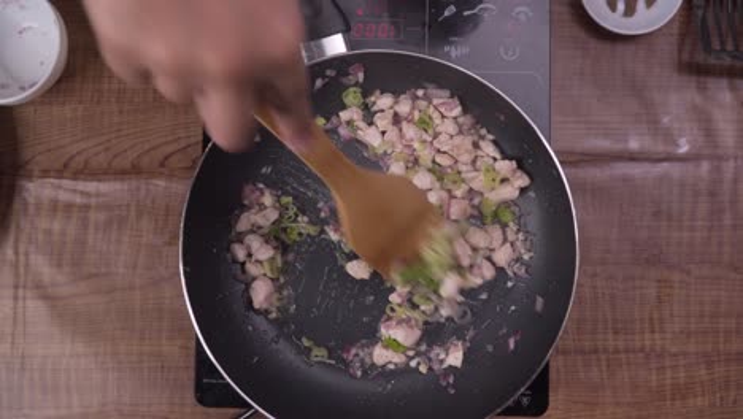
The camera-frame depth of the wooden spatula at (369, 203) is 0.72 m.
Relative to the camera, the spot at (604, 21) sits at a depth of 0.81 m.
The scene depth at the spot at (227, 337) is 0.81 m.
